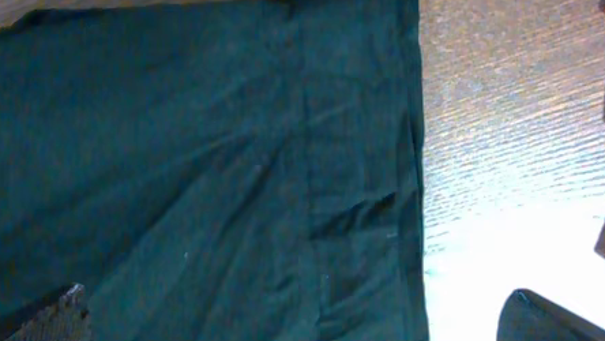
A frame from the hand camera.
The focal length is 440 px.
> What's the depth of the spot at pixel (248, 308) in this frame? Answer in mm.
about 253 mm
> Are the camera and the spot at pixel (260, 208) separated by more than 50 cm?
no
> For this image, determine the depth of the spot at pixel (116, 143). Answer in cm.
about 23.5 cm
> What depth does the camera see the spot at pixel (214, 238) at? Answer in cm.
about 24.7 cm
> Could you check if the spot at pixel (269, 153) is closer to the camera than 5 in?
no
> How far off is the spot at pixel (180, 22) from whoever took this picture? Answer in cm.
about 22.1 cm
